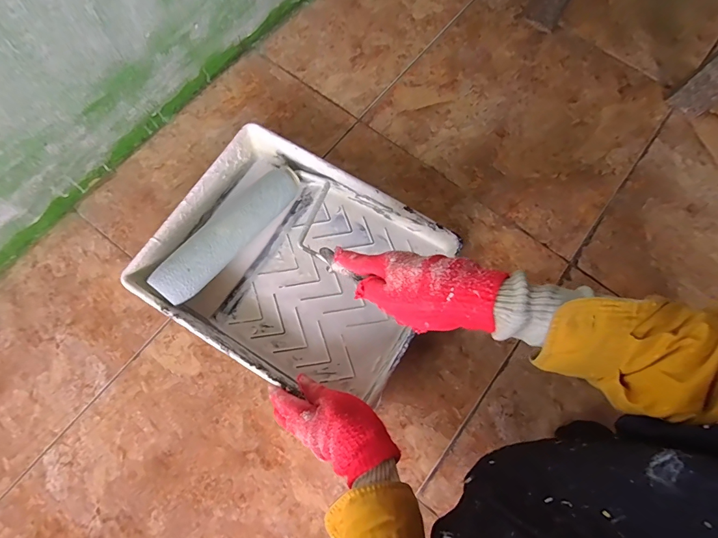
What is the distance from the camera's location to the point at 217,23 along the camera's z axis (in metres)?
0.601

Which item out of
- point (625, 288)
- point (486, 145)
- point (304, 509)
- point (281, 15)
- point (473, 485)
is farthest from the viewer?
point (281, 15)

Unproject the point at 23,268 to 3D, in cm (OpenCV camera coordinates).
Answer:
(-48.5, 0.0, 53.4)

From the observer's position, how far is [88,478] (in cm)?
45.0

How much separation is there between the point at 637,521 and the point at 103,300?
62.1cm

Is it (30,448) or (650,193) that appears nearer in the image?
(30,448)

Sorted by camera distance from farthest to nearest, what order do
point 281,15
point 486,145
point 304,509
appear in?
point 281,15
point 486,145
point 304,509

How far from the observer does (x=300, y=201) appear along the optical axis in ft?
1.876

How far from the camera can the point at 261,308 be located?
1.646ft

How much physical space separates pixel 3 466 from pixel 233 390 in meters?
0.292

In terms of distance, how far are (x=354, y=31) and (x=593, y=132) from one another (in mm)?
454

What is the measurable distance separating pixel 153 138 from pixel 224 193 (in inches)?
6.93

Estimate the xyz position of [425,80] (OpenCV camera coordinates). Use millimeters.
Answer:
(113, -326, 678)

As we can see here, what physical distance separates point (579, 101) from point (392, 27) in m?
0.355

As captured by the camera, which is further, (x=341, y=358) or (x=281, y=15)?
(x=281, y=15)

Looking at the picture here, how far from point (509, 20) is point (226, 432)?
0.842m

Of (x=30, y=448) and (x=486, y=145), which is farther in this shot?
(x=486, y=145)

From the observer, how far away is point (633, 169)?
0.640 m

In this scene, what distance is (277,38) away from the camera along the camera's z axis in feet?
2.300

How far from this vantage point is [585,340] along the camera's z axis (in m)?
0.286

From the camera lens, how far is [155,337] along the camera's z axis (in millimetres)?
513

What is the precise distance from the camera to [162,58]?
0.560 meters

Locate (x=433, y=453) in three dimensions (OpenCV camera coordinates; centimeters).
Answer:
(9.6, 24.1, 48.2)
